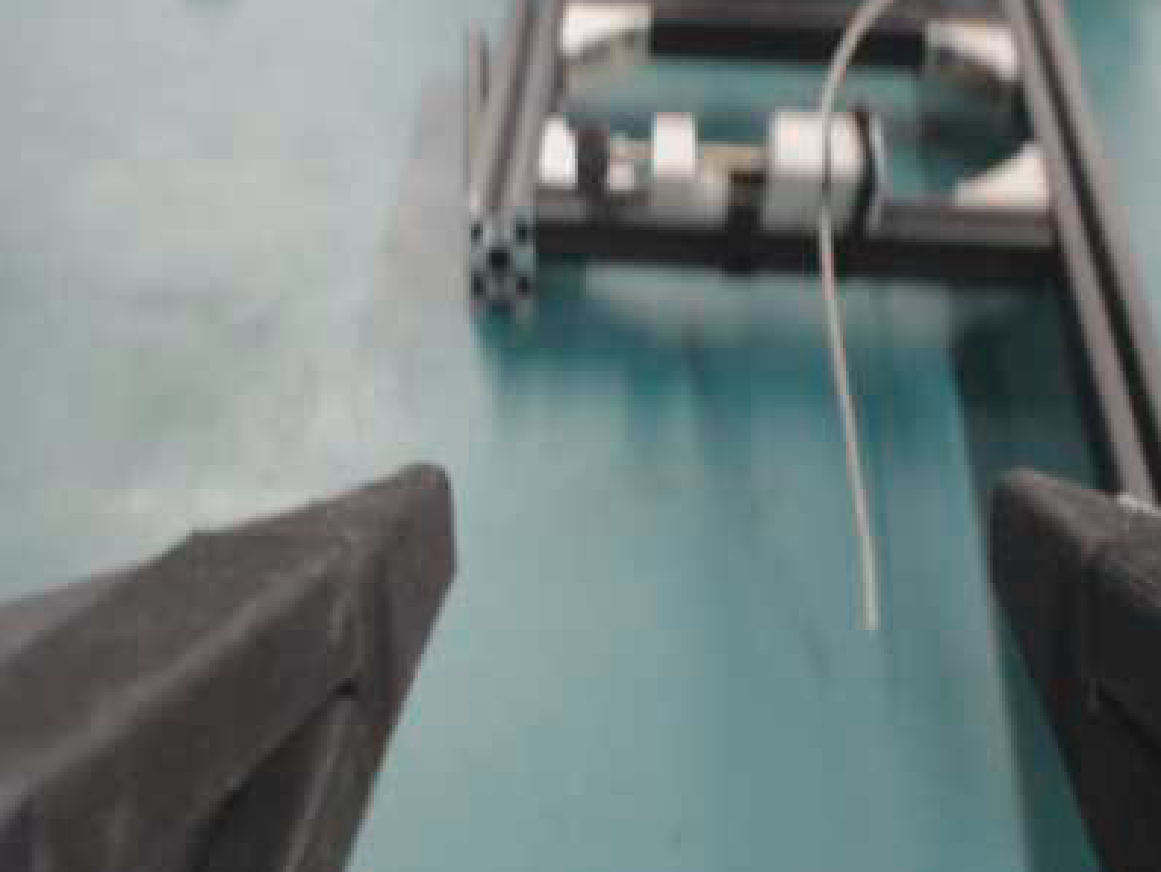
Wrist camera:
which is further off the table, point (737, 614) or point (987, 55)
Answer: Point (987, 55) is higher.
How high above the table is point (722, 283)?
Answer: Its height is 0.0 centimetres.
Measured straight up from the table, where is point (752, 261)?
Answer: It's 2.0 centimetres up.
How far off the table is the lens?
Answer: It's 32.1 centimetres up.
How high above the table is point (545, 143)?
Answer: It's 3.7 centimetres up.
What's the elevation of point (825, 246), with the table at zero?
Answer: It's 2.8 centimetres up.
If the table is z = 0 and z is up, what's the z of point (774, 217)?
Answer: Its height is 3.6 centimetres.
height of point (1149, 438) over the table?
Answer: Its height is 3.3 centimetres.
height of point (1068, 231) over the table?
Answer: It's 3.2 centimetres up.
